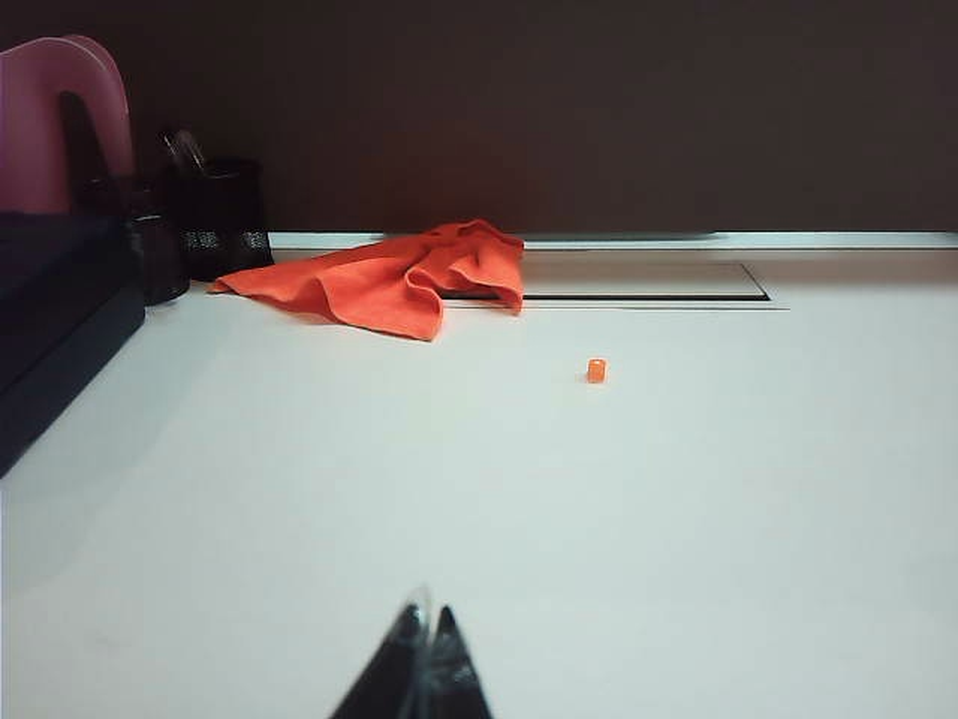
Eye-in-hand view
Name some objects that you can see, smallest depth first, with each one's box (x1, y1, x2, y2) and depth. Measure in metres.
- small orange cylinder: [587, 358, 606, 383]; 0.467 m
- pink plastic object: [0, 36, 133, 213]; 0.555 m
- orange cloth: [210, 219, 524, 340]; 0.593 m
- black mesh pen holder: [162, 157, 272, 282]; 0.629 m

